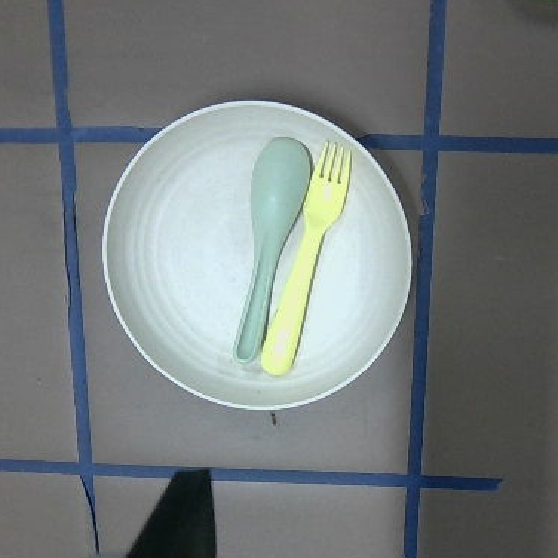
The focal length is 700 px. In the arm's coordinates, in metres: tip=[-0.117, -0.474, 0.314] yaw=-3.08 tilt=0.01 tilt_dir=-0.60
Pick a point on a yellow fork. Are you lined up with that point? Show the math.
Yellow fork: pixel (325, 193)
Spot straight below the gripper: (401, 284)
Error right in the picture ≈ -0.047 m
Error up in the picture ≈ 0.060 m
Picture right, in the arm's axes = (cos(yaw), sin(yaw)) = (cos(-3.08), sin(-3.08)) = (-0.998, -0.062)
Picture up, in the arm's axes = (-sin(yaw), cos(yaw)) = (0.062, -0.998)
Move = error right × picture right + error up × picture up = -0.047 × (-0.998, -0.062) + 0.060 × (0.062, -0.998) = (0.051, -0.057) m
Goal = tip + move = (-0.117, -0.474) + (0.051, -0.057) = (-0.066, -0.531) m
Length of the move = √(0.051² + (-0.057)²) = 0.076 m
Lined up (within 0.02 m)? 0.076 ≥ 0.02, so no
